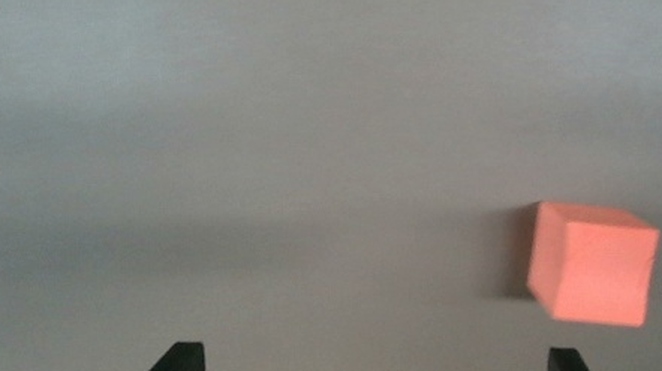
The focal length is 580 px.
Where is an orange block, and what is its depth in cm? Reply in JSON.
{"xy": [593, 252], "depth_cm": 35.2}
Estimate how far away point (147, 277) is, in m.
0.41
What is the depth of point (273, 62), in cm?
38.6
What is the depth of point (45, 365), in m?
0.41
